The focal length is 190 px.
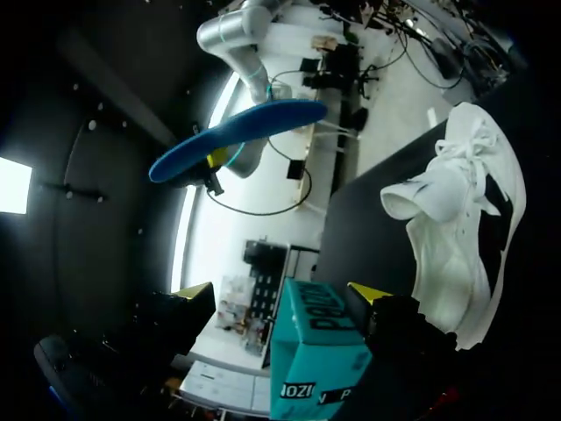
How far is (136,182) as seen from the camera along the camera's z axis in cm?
221.5

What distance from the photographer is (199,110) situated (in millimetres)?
3020

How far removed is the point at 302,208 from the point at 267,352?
273.4 cm

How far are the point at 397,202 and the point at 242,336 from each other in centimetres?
383.7

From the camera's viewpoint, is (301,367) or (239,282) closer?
(301,367)

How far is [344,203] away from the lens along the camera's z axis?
676 mm

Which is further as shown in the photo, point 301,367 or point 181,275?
point 181,275

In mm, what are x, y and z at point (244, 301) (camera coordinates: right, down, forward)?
(-593, 1413, 2777)

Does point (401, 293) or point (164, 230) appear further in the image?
point (164, 230)

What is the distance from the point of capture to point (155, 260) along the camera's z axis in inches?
114.16

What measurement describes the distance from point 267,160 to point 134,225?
102.38 inches

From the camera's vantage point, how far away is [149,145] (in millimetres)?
2278

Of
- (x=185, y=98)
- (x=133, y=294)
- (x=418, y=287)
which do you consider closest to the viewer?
(x=418, y=287)

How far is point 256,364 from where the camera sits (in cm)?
257.9

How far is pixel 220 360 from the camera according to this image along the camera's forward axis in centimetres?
241.1

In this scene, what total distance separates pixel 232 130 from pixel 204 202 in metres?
3.26

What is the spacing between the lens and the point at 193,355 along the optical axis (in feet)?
7.80

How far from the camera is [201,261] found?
10.185ft

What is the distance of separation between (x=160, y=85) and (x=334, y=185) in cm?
355.6

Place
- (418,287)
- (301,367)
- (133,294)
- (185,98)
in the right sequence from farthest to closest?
(185,98)
(133,294)
(301,367)
(418,287)

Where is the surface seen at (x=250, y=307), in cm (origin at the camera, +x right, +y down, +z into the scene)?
(-49.7, 148.8, 270.6)

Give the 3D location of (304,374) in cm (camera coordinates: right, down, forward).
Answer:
(4.2, 28.2, 23.7)

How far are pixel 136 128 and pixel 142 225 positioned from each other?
1639mm
